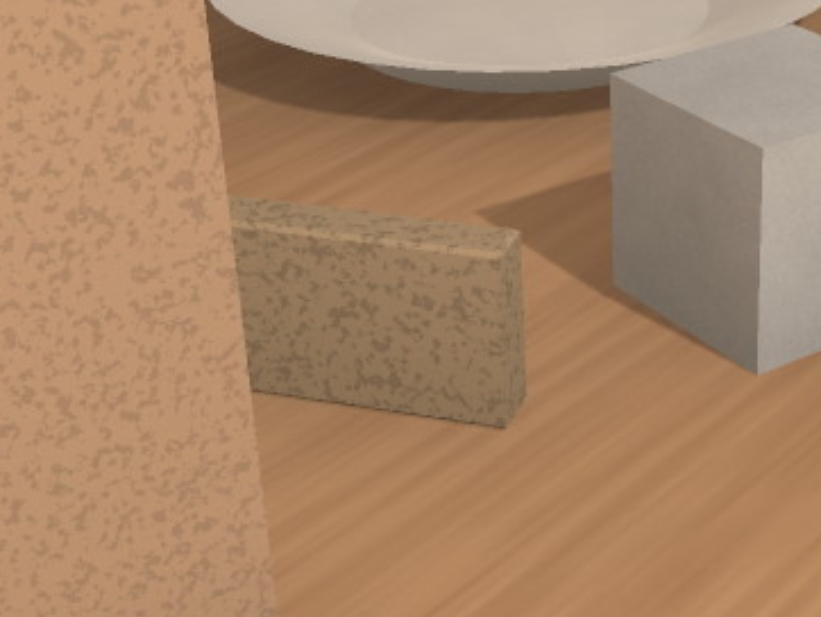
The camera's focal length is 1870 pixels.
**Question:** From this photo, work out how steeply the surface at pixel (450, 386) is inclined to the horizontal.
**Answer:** 90 degrees

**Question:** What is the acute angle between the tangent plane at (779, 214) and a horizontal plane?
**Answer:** 90 degrees

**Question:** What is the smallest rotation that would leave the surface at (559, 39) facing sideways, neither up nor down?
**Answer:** 90 degrees

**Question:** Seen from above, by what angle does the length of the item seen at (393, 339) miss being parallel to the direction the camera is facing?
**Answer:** 66 degrees

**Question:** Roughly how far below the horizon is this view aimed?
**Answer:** 28 degrees

